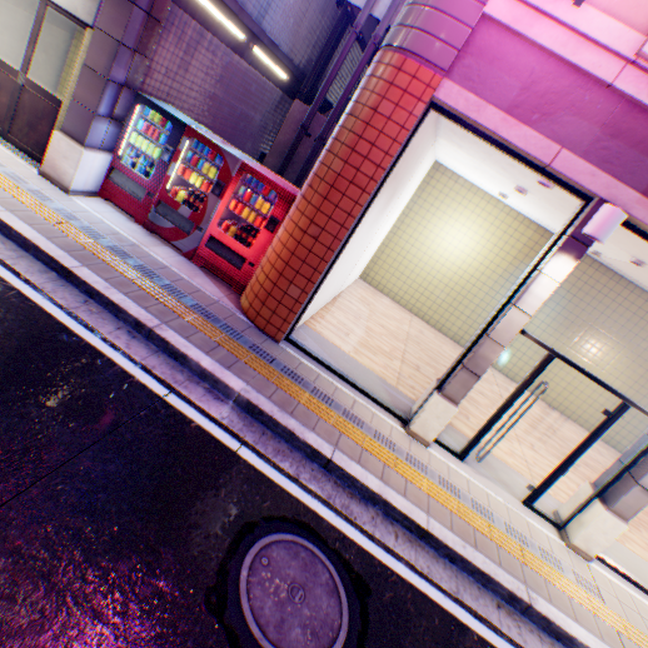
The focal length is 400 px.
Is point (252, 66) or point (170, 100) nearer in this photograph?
point (170, 100)

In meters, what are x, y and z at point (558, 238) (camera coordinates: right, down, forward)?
(3.20, -1.18, 5.35)

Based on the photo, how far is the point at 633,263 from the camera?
819cm

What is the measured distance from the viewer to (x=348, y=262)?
828 centimetres

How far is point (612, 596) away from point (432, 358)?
18.4ft

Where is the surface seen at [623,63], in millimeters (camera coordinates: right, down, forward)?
(3474, -3029, 4407)

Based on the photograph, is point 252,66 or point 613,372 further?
point 613,372

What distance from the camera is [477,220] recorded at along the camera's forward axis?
39.8 feet

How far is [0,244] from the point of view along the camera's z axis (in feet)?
17.0

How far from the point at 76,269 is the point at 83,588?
3871 mm

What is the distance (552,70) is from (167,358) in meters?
5.97

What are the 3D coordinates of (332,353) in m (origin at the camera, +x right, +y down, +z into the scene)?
(0.15, 0.52, 7.40)

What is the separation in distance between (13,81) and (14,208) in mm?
3120

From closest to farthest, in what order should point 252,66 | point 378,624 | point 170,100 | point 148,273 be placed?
point 378,624
point 148,273
point 170,100
point 252,66

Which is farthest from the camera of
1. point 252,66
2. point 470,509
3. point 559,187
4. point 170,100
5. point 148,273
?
point 252,66

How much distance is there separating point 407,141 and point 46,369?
17.0 ft

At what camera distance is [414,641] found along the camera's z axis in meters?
3.82

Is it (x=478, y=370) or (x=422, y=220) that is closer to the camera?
(x=478, y=370)

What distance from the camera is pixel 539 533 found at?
611 centimetres

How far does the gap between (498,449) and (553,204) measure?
4.96 m

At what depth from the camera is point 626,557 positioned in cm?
701

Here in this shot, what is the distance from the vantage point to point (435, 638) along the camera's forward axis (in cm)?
396

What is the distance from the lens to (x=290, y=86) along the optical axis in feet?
37.4
